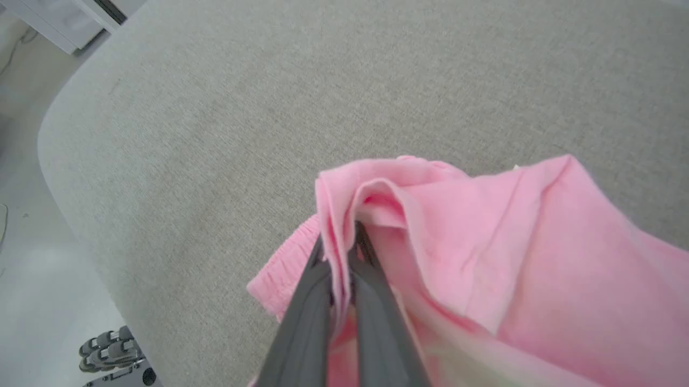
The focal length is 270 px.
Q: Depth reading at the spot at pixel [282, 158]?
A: Around 7.5 inches
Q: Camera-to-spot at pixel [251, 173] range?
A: Around 7.6 inches
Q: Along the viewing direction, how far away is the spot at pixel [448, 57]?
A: Around 7.9 inches
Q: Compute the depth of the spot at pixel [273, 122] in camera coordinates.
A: Around 8.0 inches
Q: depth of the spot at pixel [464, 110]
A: Around 7.0 inches
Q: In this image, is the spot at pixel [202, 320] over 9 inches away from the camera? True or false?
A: False
